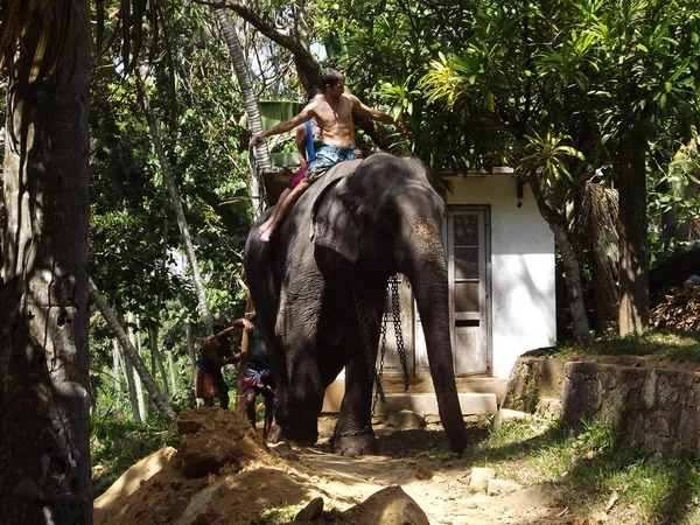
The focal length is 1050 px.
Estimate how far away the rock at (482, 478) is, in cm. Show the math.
Edge pixels: (469, 476), (495, 476)
Actual size ≈ 17.8 cm
Size in pixels = 495 − 469 = 26 px
Distance from the camera = focal length × actual size / size in pixels = 1050 × 17.8 / 26 = 718.8 cm
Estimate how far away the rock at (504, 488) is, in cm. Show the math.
Edge pixels: (486, 486), (522, 486)
Actual size ≈ 24.0 cm
Size in pixels = 522 − 486 = 36 px
Distance from the camera = focal length × actual size / size in pixels = 1050 × 24.0 / 36 = 700.0 cm
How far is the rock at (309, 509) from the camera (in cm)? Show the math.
Edge pixels: (295, 521), (321, 497)
Actual size ≈ 17.4 cm
Size in pixels = √((321 − 295)² + (521 − 497)²) = 35 px
Distance from the camera = focal length × actual size / size in pixels = 1050 × 17.4 / 35 = 522.0 cm
